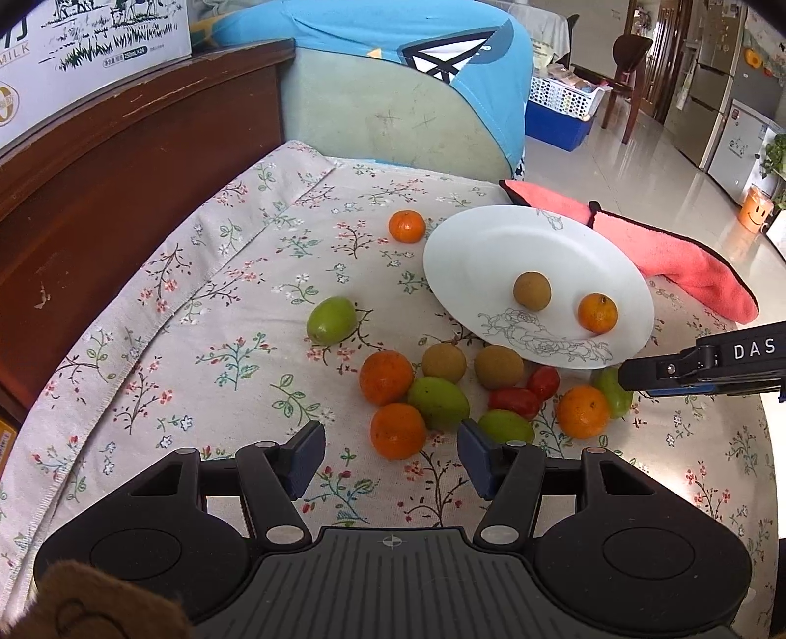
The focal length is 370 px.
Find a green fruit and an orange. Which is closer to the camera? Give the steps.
Green fruit: pixel (331, 320), depth ≈ 22.9 cm
Orange: pixel (407, 226), depth ≈ 31.0 cm
Compare the depths: 22.9 < 31.0
Closer: green fruit
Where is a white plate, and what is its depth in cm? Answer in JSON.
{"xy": [491, 246], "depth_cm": 31.5}
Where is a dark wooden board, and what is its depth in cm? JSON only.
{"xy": [113, 162], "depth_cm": 18.7}
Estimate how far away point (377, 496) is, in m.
0.179
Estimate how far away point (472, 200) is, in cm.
39.3
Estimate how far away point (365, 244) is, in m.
0.316
